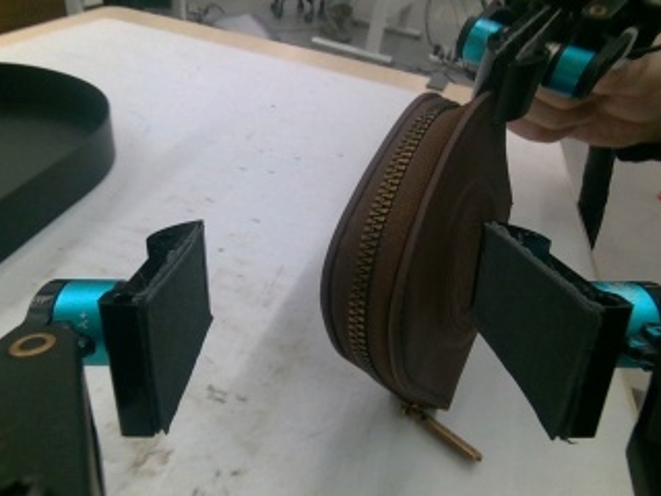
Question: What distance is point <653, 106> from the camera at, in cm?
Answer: Point <653, 106> sits about 24.5 centimeters away.

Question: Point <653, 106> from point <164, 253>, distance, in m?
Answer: About 0.267 meters apart.

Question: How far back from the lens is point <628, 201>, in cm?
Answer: I'd estimate 191.7 centimeters.

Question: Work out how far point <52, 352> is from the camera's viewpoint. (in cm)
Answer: Point <52, 352> sits about 6.1 centimeters away.

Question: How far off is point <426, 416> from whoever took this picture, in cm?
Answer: About 17.5 centimeters from the camera.

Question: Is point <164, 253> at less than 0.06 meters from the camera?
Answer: no

